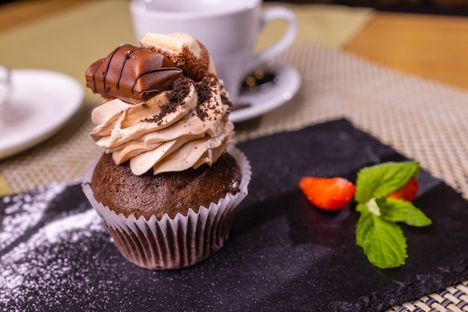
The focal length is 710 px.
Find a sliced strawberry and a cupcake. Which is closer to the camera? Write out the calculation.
Sliced strawberry: at (327, 191), depth ≈ 35.2 cm
Cupcake: at (163, 152), depth ≈ 30.9 cm
Comparison: 30.9 < 35.2
Answer: cupcake
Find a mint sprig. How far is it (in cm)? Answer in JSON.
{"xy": [385, 212], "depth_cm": 34.1}
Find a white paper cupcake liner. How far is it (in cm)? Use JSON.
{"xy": [172, 231], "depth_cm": 32.3}
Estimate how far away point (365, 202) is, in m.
0.354
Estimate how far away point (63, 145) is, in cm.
44.9
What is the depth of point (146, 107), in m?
0.309
